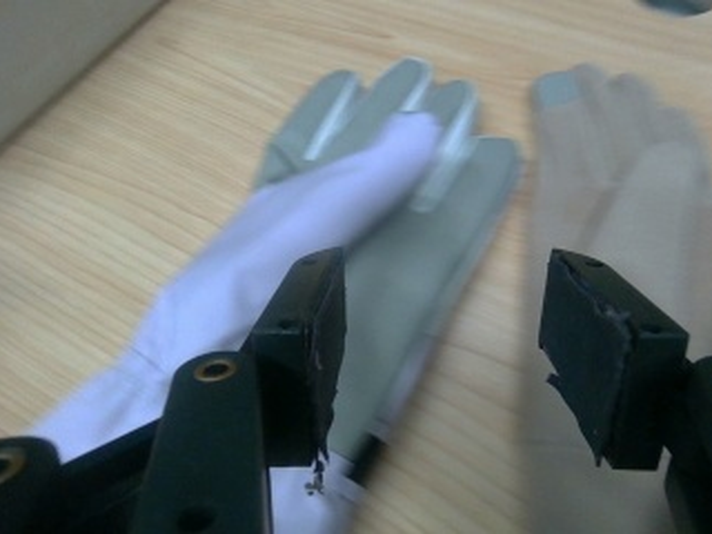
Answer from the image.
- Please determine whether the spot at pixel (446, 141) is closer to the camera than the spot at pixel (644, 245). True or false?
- False.
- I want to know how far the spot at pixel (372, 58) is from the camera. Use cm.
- 28.3 cm.
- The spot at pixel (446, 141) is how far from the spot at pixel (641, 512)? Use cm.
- 16.1 cm.
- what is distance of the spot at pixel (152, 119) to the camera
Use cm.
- 28.5 cm.
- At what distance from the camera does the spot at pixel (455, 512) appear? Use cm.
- 16.2 cm.
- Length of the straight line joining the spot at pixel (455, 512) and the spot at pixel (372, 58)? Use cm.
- 24.0 cm.
